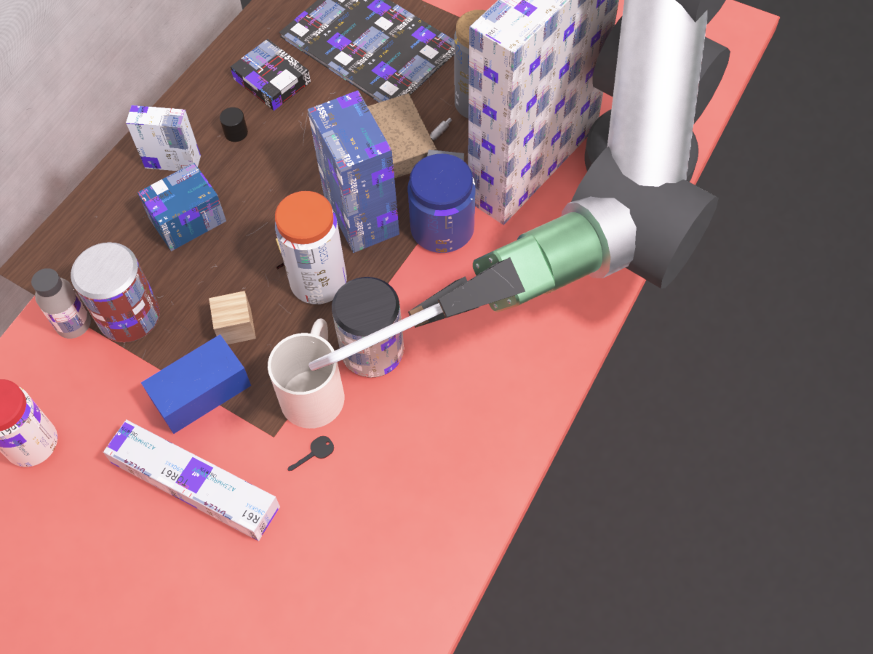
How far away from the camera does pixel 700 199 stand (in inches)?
41.89

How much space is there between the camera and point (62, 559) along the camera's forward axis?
1171 mm

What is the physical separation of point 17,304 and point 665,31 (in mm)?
1299

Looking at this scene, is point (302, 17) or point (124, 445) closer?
point (124, 445)

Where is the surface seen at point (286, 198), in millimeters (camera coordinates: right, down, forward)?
(-166, -142, 1210)

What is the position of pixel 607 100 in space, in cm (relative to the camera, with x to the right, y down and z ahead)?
(22.7, -30.1, 145.5)

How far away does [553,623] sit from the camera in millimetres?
2067

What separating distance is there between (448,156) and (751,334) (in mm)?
1276

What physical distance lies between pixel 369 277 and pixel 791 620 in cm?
128.6

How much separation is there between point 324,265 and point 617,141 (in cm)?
36.2

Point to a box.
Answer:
(270, 74)

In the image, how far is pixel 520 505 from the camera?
3.902 ft

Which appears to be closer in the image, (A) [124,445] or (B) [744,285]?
(A) [124,445]

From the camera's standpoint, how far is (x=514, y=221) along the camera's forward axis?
136.6 cm

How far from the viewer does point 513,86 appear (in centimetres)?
113.9

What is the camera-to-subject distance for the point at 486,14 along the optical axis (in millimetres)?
1118

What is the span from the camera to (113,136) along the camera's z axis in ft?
6.395

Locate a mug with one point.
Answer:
(302, 378)

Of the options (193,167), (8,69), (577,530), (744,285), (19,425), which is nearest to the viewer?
(19,425)
